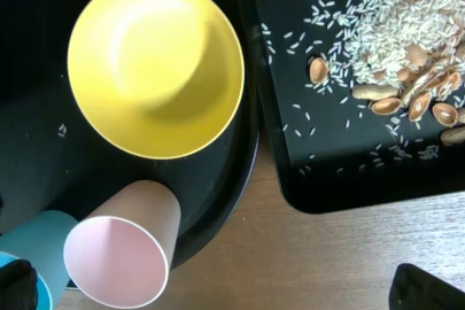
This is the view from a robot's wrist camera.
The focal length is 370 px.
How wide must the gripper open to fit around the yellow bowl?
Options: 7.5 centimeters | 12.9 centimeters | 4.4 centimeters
12.9 centimeters
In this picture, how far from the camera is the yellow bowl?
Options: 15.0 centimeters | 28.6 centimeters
28.6 centimeters
